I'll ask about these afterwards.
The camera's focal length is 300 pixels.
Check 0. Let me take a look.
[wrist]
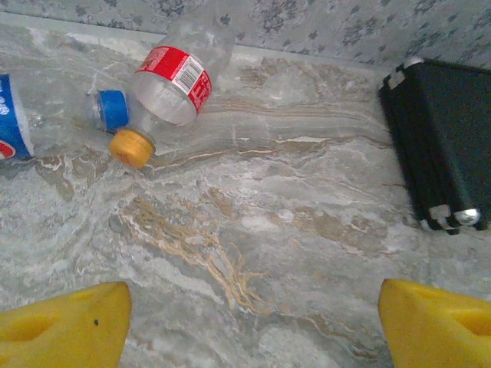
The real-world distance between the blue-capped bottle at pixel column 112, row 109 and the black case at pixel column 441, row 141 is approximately 33 cm.
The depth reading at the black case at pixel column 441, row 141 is 33 cm.
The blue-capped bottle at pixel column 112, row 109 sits 23 cm from the camera.
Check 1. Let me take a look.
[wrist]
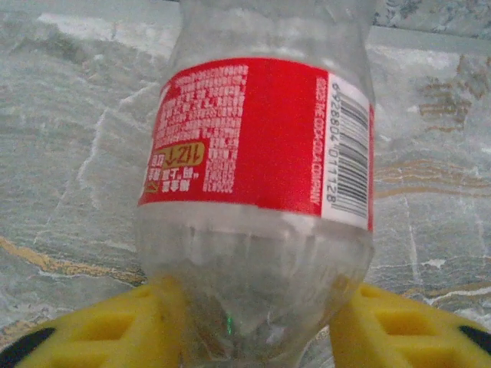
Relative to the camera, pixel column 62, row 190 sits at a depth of 10 cm.
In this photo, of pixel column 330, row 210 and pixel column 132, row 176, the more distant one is pixel column 132, row 176.
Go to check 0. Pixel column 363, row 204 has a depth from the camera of 34 cm.
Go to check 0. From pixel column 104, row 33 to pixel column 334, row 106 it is 27 cm.
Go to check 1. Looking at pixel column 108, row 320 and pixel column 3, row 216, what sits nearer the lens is pixel column 108, row 320.
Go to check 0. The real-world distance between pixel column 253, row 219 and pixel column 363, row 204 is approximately 14 cm.
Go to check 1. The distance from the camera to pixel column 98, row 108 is 11 cm.
